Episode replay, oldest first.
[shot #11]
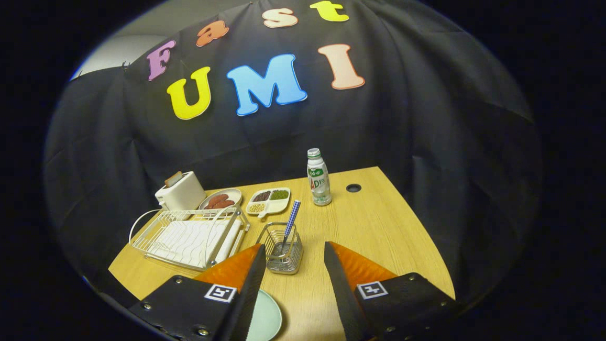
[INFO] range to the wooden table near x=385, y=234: 35 cm
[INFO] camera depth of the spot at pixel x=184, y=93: 66 cm
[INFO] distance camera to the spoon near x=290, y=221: 33 cm
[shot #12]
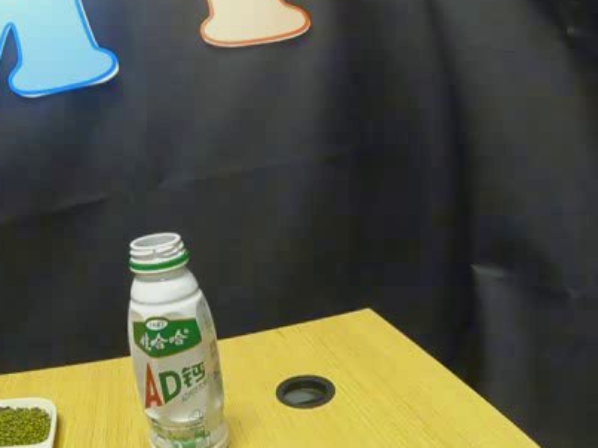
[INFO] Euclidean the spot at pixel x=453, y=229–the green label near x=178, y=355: 57 cm
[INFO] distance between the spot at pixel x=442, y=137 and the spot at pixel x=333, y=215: 23 cm
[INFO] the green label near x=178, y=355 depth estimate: 29 cm
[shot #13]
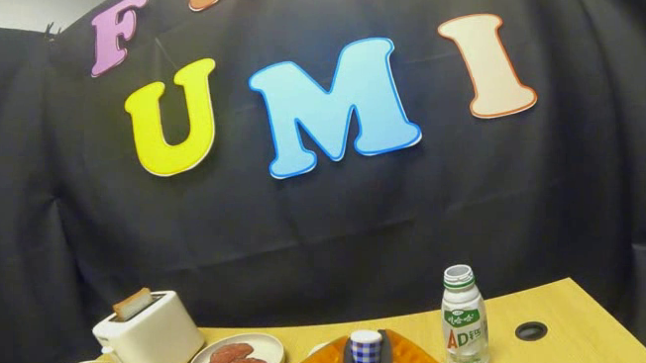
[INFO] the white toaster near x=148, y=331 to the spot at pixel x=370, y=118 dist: 67 cm
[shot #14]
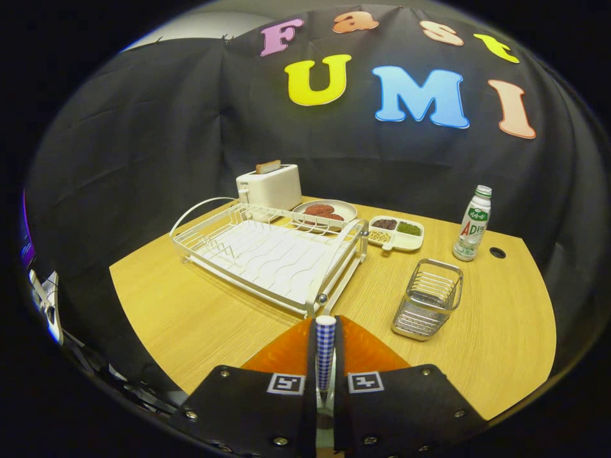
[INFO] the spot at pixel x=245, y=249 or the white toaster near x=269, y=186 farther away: the white toaster near x=269, y=186
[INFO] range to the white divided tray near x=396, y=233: 50 cm
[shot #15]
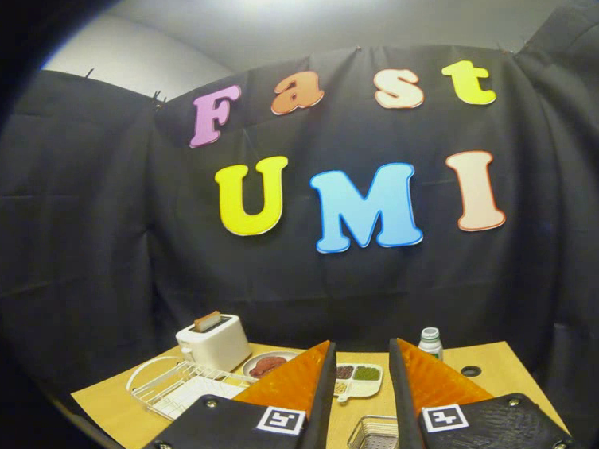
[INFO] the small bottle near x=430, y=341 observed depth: 42 cm
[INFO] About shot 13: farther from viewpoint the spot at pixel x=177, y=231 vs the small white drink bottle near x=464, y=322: the spot at pixel x=177, y=231
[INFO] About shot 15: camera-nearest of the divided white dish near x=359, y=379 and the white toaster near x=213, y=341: the divided white dish
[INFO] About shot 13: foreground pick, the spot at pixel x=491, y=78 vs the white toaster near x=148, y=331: the white toaster near x=148, y=331
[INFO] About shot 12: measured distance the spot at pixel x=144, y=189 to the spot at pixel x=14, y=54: 27 cm
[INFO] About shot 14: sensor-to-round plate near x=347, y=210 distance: 66 cm
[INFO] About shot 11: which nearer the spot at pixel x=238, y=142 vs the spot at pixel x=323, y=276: the spot at pixel x=323, y=276
